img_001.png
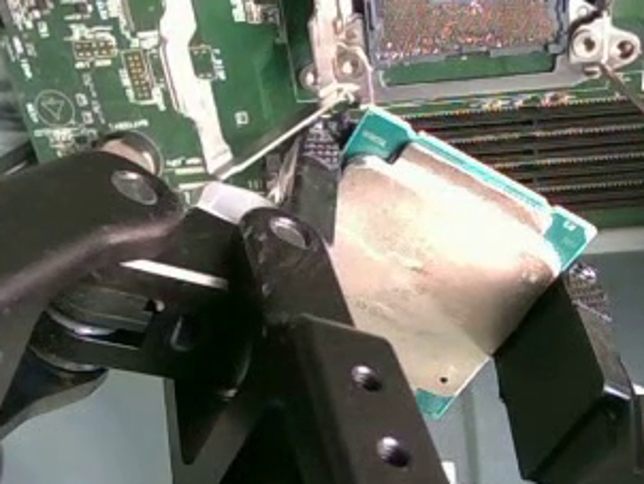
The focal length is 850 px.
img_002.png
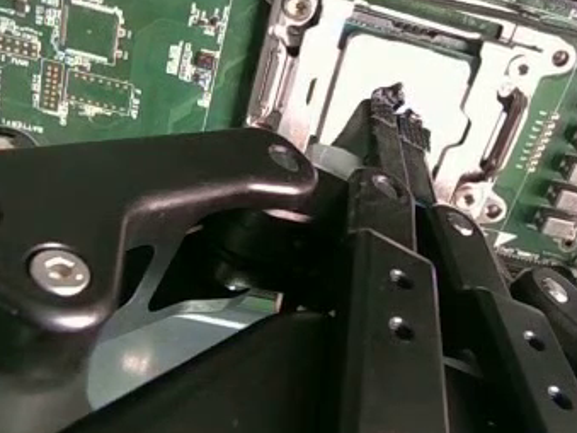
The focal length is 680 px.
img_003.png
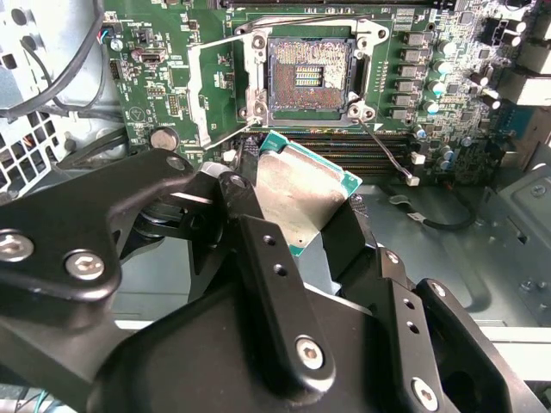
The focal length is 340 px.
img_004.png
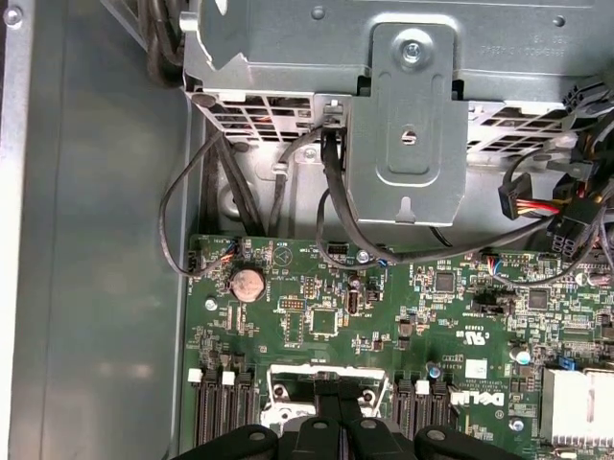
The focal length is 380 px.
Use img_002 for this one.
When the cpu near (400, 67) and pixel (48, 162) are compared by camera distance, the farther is the cpu near (400, 67).
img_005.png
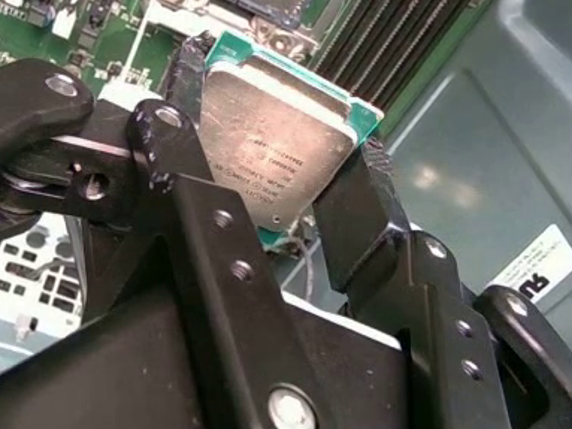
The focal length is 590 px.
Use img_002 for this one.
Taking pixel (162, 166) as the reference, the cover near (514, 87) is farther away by 102 mm.
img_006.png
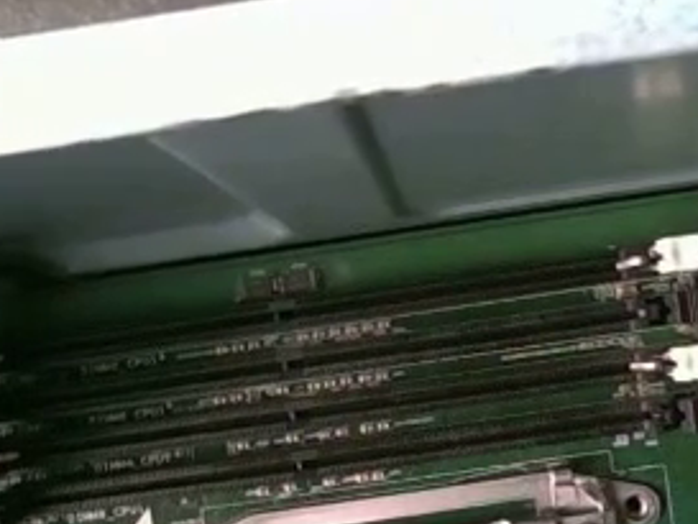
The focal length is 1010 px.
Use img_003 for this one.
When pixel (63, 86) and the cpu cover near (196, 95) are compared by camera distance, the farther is the cpu cover near (196, 95).
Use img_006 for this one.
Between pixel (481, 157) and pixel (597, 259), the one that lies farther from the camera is pixel (597, 259).
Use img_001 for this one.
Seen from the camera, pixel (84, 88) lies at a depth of 274 mm.
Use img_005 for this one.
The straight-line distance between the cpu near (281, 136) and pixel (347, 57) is 114 mm.
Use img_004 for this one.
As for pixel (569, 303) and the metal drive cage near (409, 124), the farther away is pixel (569, 303).
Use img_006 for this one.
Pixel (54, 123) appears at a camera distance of 64 mm.
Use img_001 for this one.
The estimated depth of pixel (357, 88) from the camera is 262 mm.
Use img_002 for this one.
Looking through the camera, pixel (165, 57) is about 204 mm away.
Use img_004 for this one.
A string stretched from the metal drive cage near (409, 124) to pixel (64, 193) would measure 131 mm.
